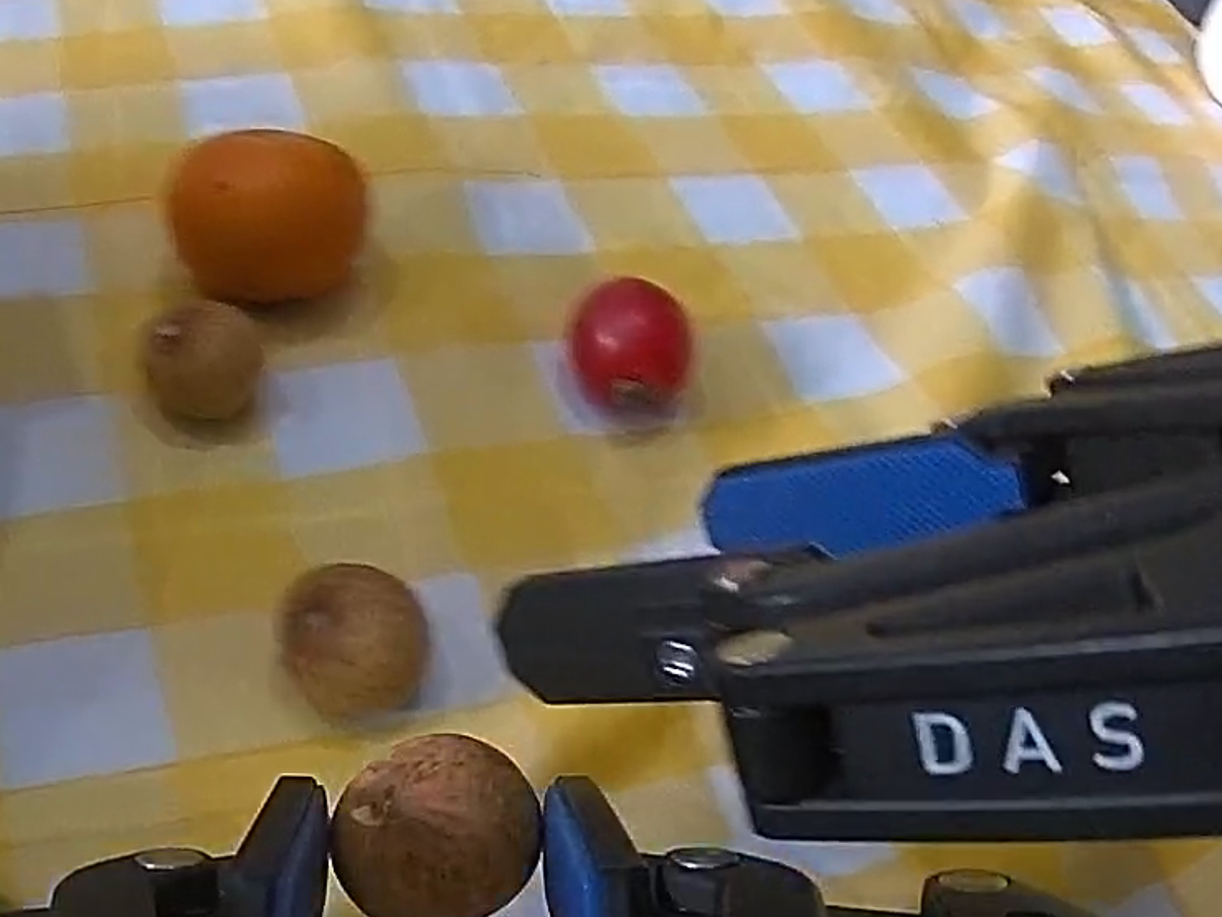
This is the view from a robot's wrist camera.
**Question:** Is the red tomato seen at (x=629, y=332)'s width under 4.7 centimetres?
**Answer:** Yes

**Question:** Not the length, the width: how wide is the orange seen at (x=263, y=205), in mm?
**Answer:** 43

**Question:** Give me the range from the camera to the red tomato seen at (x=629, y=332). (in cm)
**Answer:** 25.7

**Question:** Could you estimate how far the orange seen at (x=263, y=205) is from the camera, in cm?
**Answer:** 24.8

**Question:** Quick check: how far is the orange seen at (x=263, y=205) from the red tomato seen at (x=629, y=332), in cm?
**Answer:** 8.1

